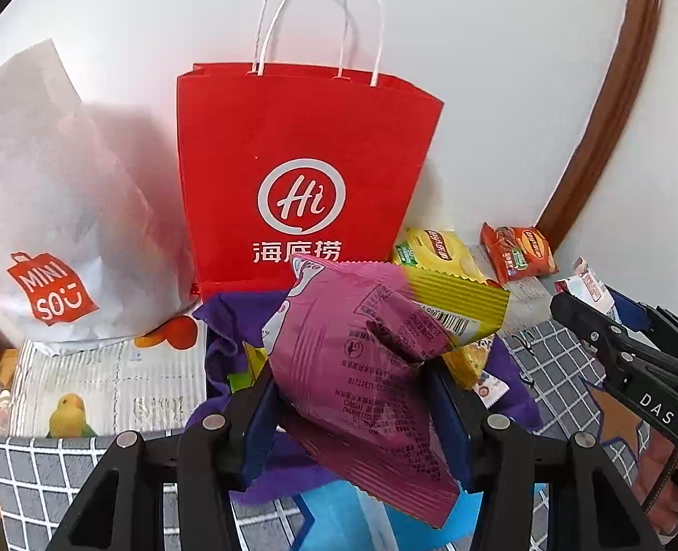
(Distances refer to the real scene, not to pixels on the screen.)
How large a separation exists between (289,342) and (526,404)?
31.2 centimetres

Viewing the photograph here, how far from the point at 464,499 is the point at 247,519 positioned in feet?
0.586

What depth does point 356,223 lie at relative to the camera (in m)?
0.321

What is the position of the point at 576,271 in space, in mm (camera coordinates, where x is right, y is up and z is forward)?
(157, 4, 161)

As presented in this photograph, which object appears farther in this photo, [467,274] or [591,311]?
[467,274]

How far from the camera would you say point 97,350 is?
276 millimetres

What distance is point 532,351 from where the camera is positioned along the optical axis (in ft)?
1.245

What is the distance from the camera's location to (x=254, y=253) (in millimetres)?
317

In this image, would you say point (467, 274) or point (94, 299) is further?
point (467, 274)

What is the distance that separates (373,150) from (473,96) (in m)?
0.226

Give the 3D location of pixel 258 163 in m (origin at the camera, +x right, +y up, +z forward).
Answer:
(-0.070, 0.096, 0.248)

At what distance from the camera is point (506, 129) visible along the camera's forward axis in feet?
1.327

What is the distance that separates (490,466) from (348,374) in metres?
0.051

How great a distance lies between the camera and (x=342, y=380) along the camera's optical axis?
9.4 centimetres

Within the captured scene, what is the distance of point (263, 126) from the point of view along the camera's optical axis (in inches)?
8.86

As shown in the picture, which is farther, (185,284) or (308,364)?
(185,284)

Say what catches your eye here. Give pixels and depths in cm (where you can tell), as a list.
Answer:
- white plastic bag (44,216)
- red paper bag (306,185): 27.7 cm

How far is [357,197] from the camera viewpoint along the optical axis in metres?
0.298
